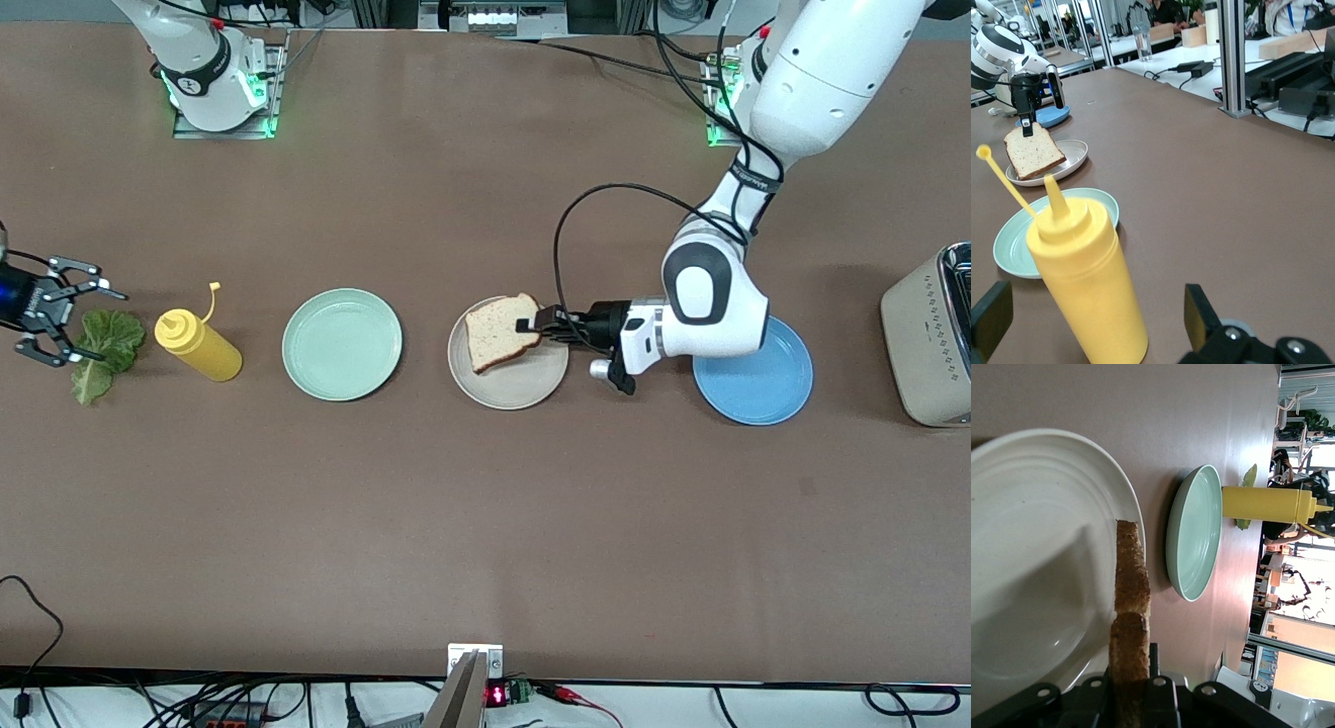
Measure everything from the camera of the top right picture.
Does the yellow bottle located at (1088, 289) appear on the right-hand side relative to the gripper? (Y/N)
N.
How far is the yellow bottle located at (1088, 289) beyond where the jaws currently end, along the gripper axis (m)?
0.038
